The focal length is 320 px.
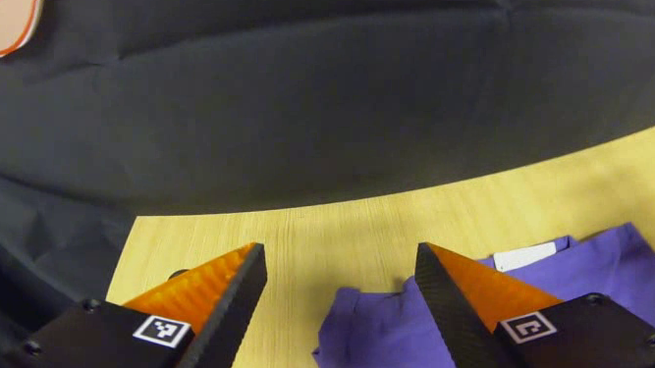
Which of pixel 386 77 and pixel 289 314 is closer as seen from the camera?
pixel 386 77

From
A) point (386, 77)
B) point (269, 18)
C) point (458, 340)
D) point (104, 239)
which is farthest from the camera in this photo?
point (104, 239)

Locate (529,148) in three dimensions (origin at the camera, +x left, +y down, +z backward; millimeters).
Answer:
(-295, -45, -390)

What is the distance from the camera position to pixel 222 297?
0.11 m

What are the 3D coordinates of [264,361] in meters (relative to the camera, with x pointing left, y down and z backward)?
(0.073, 0.243, -0.311)

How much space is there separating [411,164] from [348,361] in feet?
0.94

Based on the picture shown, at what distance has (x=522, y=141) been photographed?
1.225 ft

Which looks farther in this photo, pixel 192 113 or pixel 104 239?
pixel 104 239

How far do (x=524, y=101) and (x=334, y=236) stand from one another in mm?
312

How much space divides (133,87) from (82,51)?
72mm

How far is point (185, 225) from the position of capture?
0.47m

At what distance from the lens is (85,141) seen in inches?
12.62

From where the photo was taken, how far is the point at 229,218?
18.47 inches

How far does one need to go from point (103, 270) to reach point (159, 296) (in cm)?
66.9

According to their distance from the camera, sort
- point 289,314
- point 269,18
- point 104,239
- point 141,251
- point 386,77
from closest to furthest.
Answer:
point 269,18, point 386,77, point 289,314, point 141,251, point 104,239

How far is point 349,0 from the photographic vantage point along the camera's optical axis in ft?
0.67

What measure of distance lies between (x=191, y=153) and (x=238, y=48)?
0.17 metres

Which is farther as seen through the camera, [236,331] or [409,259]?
[409,259]

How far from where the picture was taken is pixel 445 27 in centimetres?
22.8

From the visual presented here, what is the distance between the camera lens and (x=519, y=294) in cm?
9.6

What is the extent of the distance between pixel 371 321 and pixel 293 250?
0.15 meters

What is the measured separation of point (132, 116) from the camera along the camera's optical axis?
29.0cm

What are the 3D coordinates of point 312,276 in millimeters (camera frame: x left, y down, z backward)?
(19, 135, -386)
